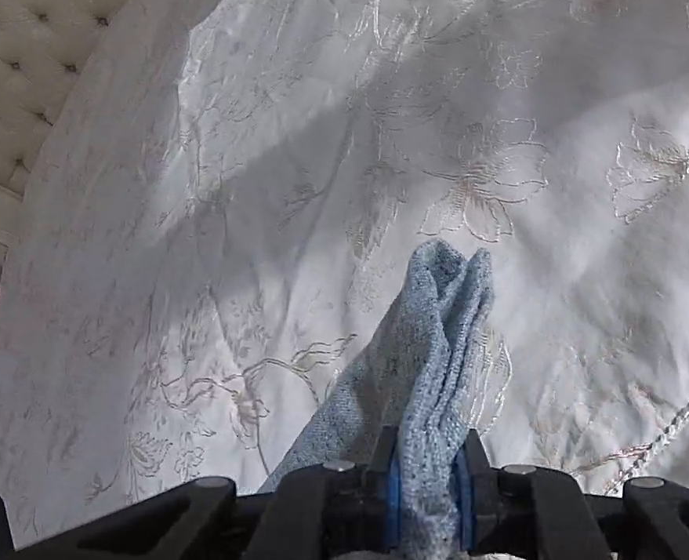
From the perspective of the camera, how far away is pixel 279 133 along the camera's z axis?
1.554 feet

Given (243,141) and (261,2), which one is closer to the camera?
(243,141)

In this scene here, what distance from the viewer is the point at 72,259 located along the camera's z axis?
0.945m

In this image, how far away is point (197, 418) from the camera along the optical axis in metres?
0.396

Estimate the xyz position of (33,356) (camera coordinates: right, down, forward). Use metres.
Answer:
(-0.567, 0.130, 0.939)

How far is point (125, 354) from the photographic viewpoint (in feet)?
1.801

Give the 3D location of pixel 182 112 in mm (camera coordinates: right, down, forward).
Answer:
(-236, -237, 787)

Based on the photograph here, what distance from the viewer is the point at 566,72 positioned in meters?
0.273

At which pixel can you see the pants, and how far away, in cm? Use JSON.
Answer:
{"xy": [439, 350], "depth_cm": 14.4}

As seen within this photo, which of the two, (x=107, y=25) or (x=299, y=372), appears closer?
(x=299, y=372)

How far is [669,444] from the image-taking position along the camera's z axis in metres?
0.174

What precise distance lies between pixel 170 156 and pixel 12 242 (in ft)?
3.709

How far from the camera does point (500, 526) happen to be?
90mm

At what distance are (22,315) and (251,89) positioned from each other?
34.58 inches

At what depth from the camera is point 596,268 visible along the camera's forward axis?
227 millimetres

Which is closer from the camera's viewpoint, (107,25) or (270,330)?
(270,330)

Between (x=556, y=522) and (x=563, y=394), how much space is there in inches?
5.98

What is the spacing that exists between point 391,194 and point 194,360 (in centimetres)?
20.0
